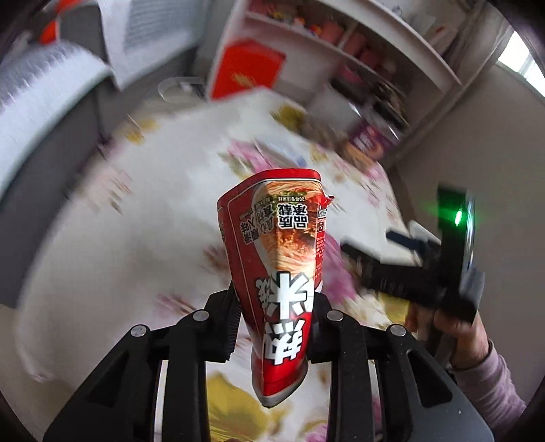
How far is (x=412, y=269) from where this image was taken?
149 mm

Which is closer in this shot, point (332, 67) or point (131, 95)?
point (131, 95)

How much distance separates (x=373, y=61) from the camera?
0.746 meters

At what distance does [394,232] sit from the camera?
259 millimetres

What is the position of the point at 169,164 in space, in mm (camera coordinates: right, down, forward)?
(-149, -89, 278)

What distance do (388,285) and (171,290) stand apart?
0.215 metres

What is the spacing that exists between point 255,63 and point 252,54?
0.045 meters

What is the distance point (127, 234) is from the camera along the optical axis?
0.686 ft

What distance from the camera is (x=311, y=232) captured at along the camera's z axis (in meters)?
0.070

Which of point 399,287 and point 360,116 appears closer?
point 399,287

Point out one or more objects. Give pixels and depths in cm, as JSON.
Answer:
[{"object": "counter", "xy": [143, 217], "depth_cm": 22.7}, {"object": "red noodle packet", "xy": [278, 272], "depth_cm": 6.6}]

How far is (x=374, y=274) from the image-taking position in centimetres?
16.3

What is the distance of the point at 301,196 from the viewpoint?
7.3cm

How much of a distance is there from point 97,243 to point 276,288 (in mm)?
240

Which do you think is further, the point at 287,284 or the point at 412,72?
the point at 412,72

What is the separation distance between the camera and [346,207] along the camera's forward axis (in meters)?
0.378

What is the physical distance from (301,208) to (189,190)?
0.776 feet

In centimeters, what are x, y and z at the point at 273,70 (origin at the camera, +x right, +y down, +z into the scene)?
(1.7, -65.9, 72.0)
